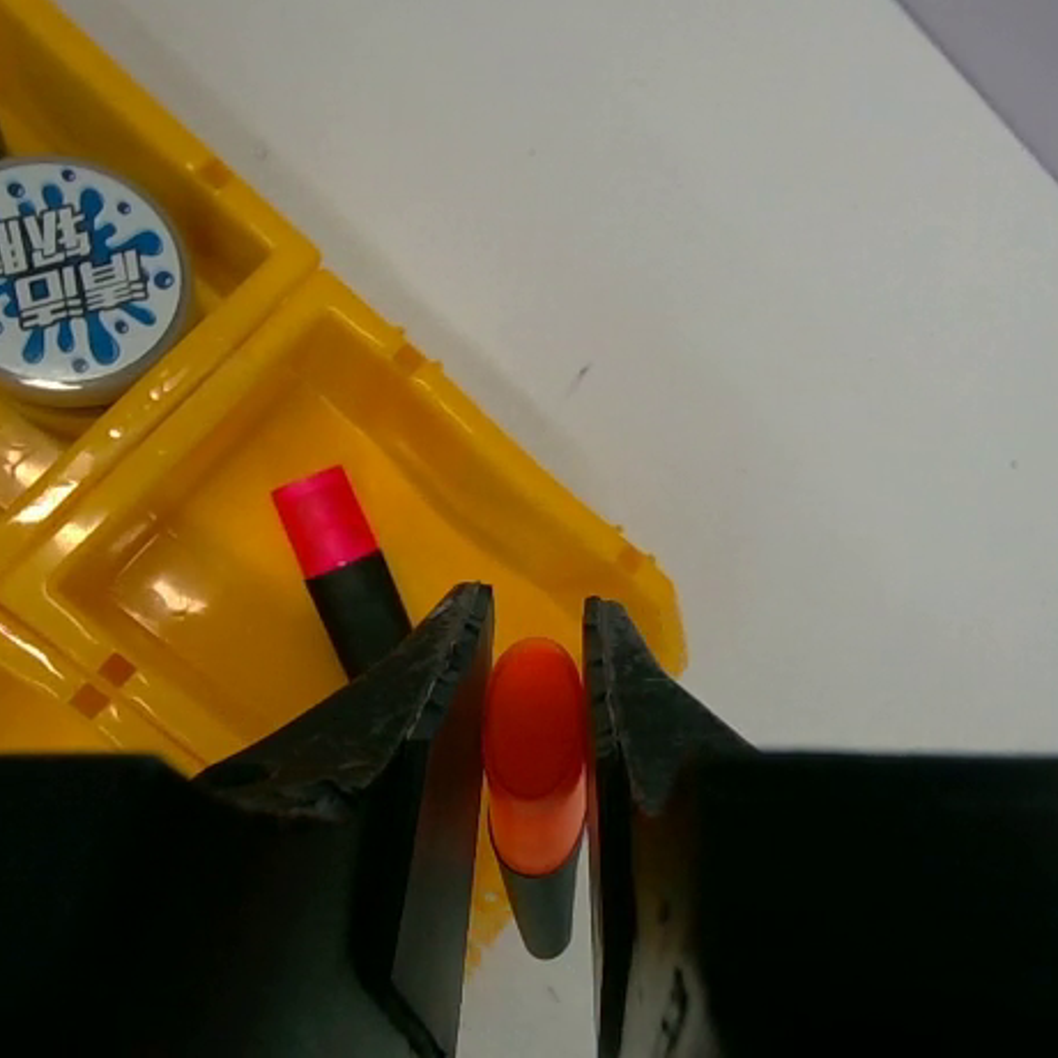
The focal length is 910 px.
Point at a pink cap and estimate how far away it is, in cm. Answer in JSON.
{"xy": [320, 511], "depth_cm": 30.0}
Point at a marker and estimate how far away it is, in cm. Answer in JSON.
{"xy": [346, 569], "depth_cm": 30.0}
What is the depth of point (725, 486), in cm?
37.7
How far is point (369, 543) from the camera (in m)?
0.305
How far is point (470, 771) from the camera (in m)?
0.078
